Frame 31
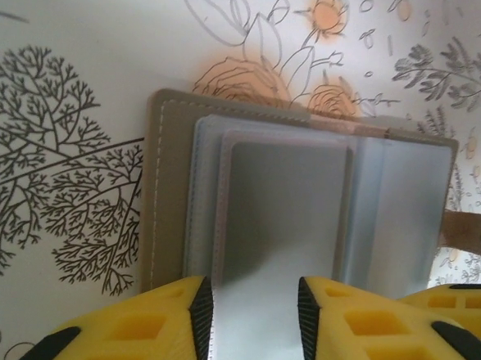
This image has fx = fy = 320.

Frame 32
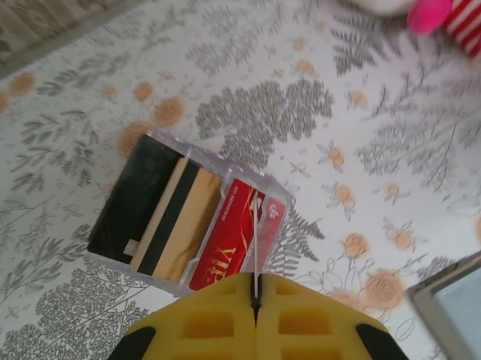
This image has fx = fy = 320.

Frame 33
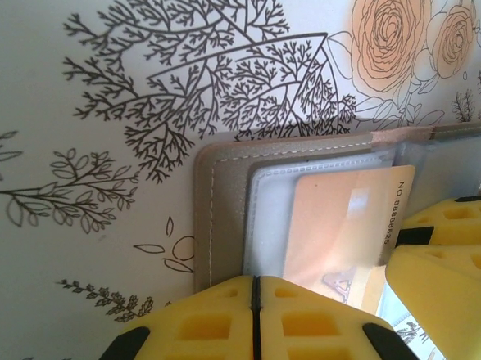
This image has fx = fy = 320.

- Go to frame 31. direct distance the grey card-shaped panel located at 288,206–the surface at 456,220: 0.12 m
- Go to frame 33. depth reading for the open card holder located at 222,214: 0.08 m
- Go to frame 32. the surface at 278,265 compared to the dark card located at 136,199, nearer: the dark card located at 136,199
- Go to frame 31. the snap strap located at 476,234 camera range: 0.16 m
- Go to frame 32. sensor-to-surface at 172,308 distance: 0.07 m
